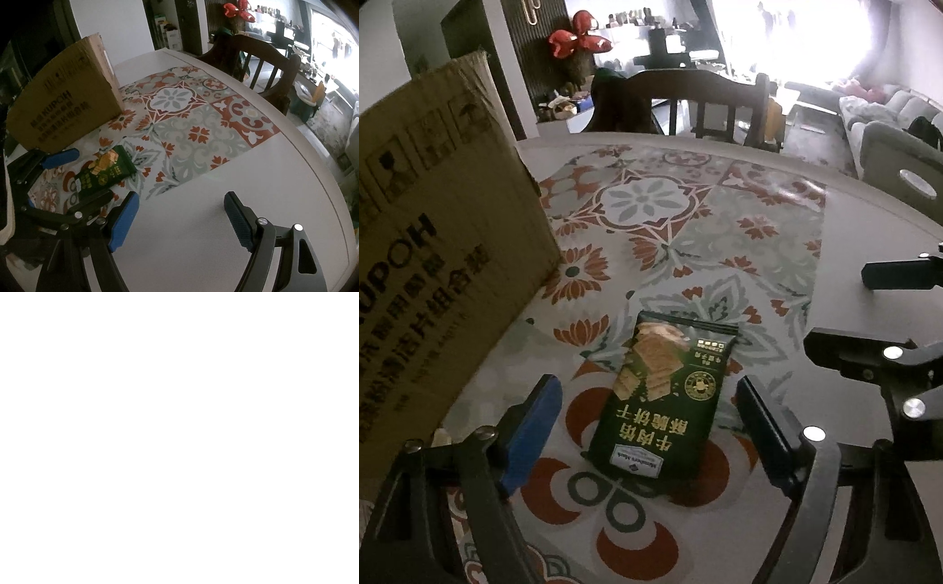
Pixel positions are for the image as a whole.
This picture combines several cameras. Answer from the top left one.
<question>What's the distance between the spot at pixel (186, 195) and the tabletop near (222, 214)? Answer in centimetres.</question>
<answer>About 3.9 cm</answer>
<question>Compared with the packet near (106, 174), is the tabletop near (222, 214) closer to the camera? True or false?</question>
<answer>True</answer>
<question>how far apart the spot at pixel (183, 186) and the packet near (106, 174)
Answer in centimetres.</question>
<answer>About 9.0 cm</answer>
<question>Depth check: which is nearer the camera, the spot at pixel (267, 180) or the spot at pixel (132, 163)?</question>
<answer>The spot at pixel (267, 180)</answer>
